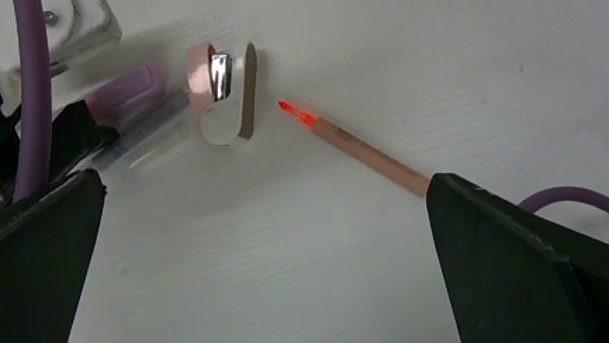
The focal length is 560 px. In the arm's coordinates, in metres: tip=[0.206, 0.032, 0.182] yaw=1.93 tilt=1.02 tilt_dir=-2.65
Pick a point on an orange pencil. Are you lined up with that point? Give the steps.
Orange pencil: at (357, 146)
Spot straight below the gripper: (334, 187)
Offset right in the image ~ 0.014 m
Offset up in the image ~ 0.024 m
Image right, in the arm's axes = (cos(yaw), sin(yaw)) = (cos(1.93), sin(1.93)) = (-0.352, 0.936)
Image up, in the arm's axes = (-sin(yaw), cos(yaw)) = (-0.936, -0.352)
Move = offset right * image right + offset up * image up = 0.014 * (-0.352, 0.936) + 0.024 * (-0.936, -0.352) = (-0.027, 0.005) m
Target = tip + move = (0.206, 0.032) + (-0.027, 0.005) = (0.179, 0.037) m
Distance to move = sqrt((-0.027)**2 + 0.005**2) = 0.027 m
Lined up (within 0.02 m)? 0.027 >= 0.02, so no
